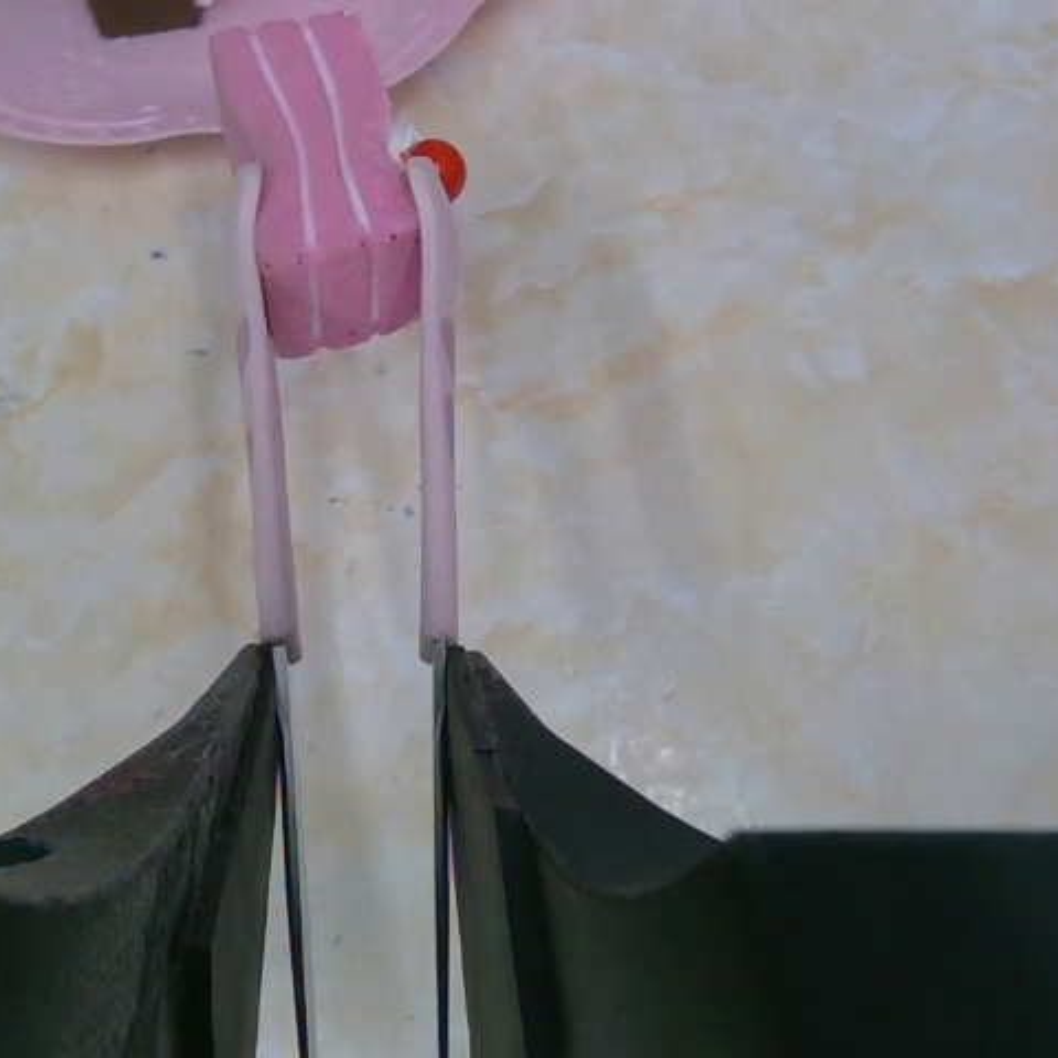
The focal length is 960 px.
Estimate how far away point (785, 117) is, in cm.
29.0
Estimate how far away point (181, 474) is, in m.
0.27
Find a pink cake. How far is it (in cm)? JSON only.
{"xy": [296, 67], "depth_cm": 18.7}
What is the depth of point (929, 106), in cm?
29.0
